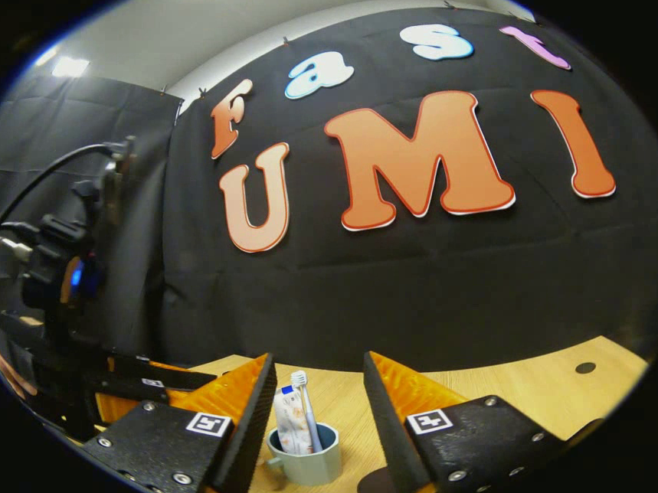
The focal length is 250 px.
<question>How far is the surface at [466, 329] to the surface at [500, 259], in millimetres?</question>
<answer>176 mm</answer>
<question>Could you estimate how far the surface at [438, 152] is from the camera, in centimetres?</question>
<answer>42.6 cm</answer>
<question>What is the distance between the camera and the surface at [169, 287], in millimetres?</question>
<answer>821 mm</answer>
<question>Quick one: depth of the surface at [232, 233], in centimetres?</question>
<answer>77.2 cm</answer>
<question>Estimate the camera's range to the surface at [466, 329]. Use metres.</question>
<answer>0.428 m</answer>
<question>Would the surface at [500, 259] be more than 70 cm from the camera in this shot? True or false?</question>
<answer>False</answer>
